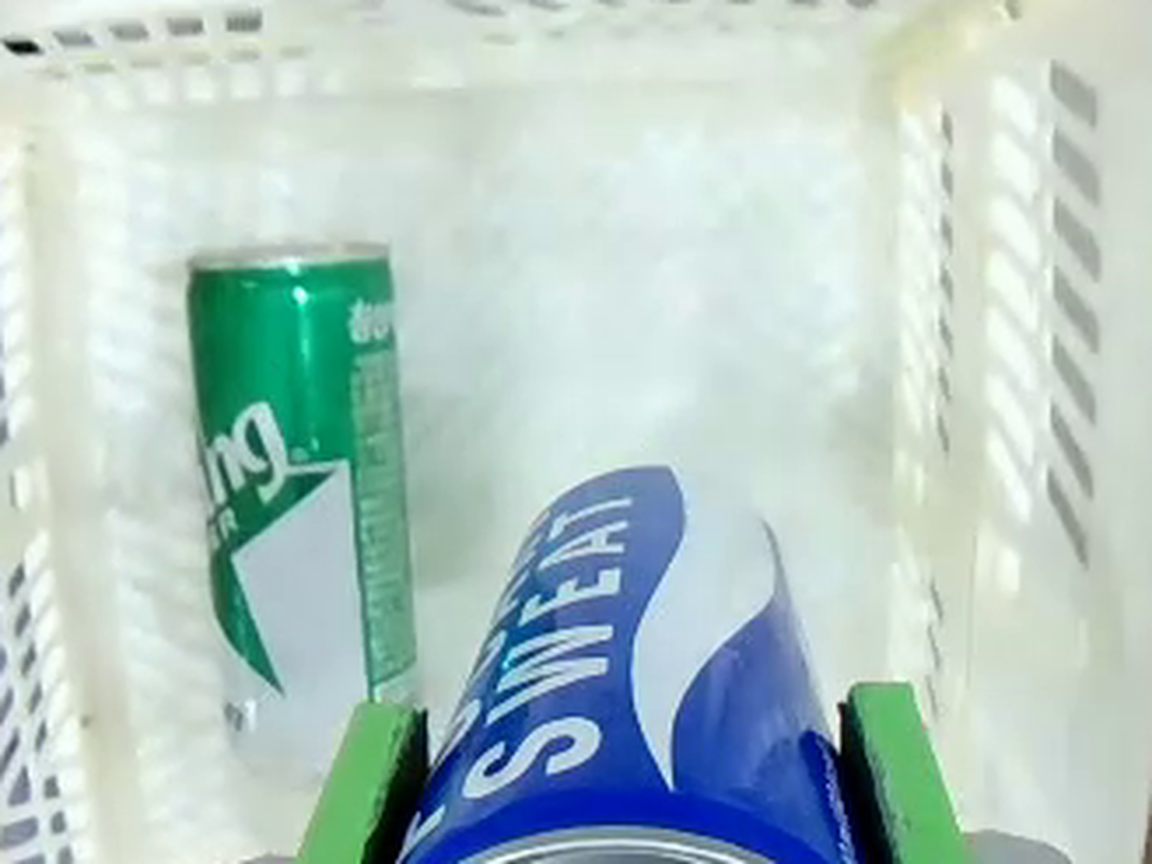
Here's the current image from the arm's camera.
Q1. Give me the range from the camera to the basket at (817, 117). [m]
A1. Its depth is about 0.322 meters.

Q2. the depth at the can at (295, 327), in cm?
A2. Around 28.5 centimeters.

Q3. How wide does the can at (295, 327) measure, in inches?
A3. Best guess: 2.0 inches.

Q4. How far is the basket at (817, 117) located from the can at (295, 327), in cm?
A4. I get 14.3 centimeters.

